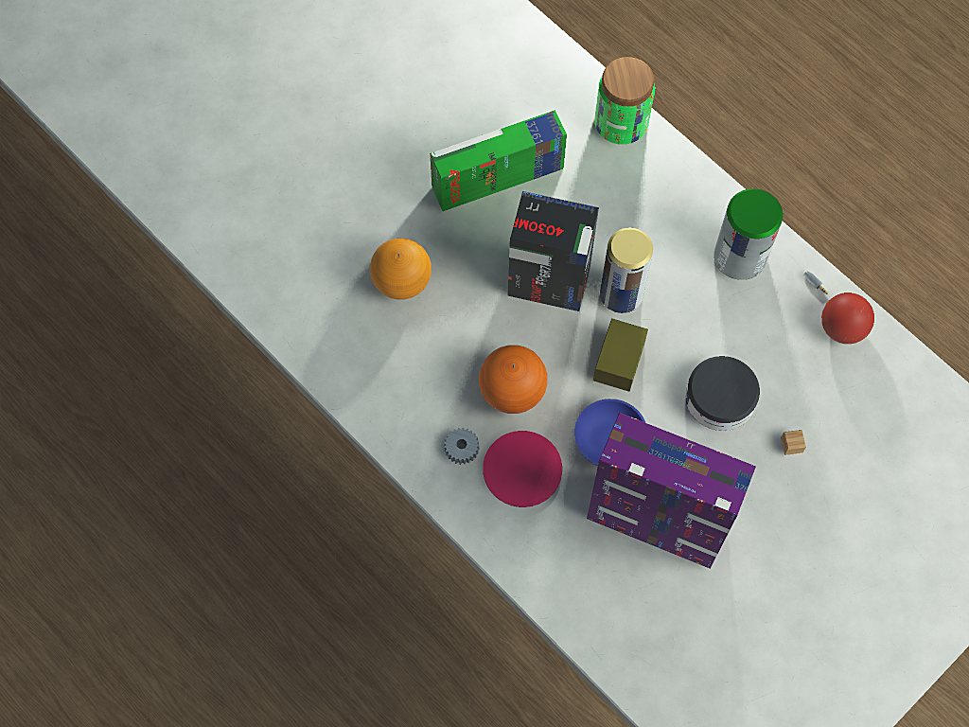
Q: If you measured straight from the can @ (625, 270) to the box @ (667, 490) with a ruler, what would you get in meters? No need to be exact. Format: JSON
A: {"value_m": 0.3}
Q: If you measured straight from the spot at (600, 110) to the gear @ (461, 452) with a ruler, what would you get in meters? No need to be exact. Format: JSON
A: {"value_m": 0.5}
Q: If you measured straight from the spot at (664, 99) to the spot at (616, 355) with a ruler, what would you get in meters? No need to be exact. Format: JSON
A: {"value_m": 1.1}
Q: If you measured straight from the spot at (798, 225) to the spot at (710, 561) with a ruler, what would you get in meters? No need to be exact. Format: JSON
A: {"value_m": 1.1}
Q: If you measured straight from the spot at (594, 44) to the spot at (294, 252) with a ruler, what would you get in meters? No need to be exact. Format: JSON
A: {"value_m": 1.1}
Q: what is distance of the box @ (667, 490) to the camera
[meters] No need to be exact. Format: JSON
A: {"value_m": 1.7}
